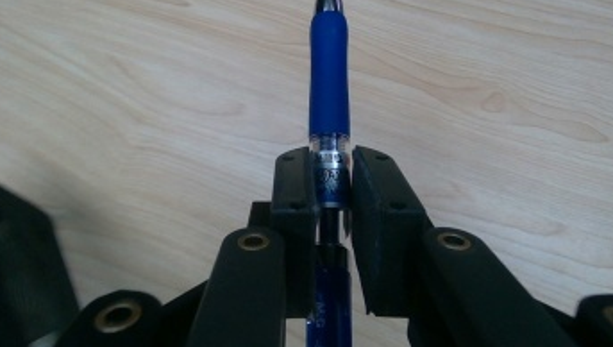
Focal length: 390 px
Question: whether the spot at [74, 15] is farther from the viewer than the spot at [120, 161]
Answer: Yes.

Question: Find which of the spot at [149, 106] and the spot at [292, 174] lies farther from the camera.
Answer: spot at [149, 106]

Question: need distance the spot at [15, 61] to the spot at [120, 161]
Measure in cm.
Answer: 11

Question: What's the distance from my viewpoint to the spot at [15, 61]? Measure in cm.
Answer: 25

Question: What is the depth value of the spot at [277, 131]? Measure in cm.
Answer: 22

Question: Give the 3D distance separating the spot at [292, 174] and the spot at [277, 131]. Measure in cm.
Answer: 13

